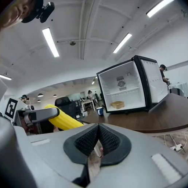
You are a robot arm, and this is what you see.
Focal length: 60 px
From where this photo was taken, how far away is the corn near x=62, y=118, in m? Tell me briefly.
Roughly 0.15m from the viewpoint.

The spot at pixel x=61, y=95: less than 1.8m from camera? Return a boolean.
False

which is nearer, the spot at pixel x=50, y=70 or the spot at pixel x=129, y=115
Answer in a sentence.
The spot at pixel x=129, y=115 is in front.

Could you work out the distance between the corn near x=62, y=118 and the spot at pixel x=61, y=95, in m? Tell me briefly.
4.78m

